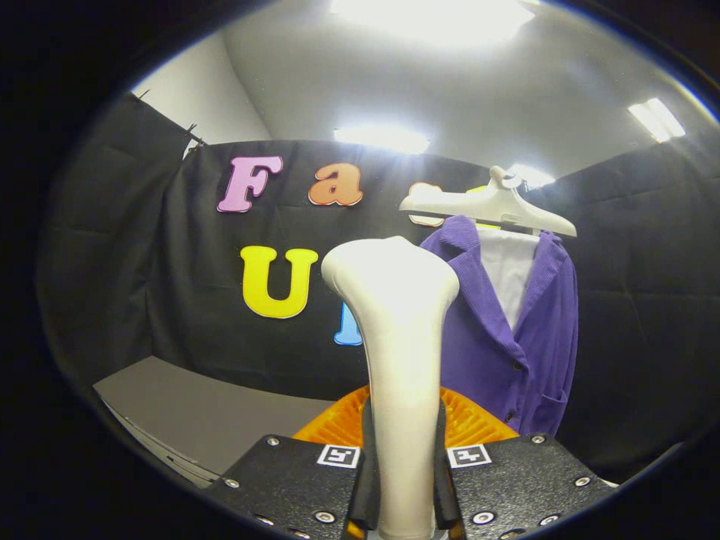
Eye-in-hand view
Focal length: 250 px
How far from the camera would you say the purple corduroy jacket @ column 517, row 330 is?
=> I'd estimate 32 centimeters.
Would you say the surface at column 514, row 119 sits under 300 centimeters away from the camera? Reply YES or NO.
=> YES
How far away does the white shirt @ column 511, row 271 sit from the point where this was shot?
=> The camera is 35 centimeters from the white shirt @ column 511, row 271.
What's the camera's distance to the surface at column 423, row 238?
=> 94 centimeters.
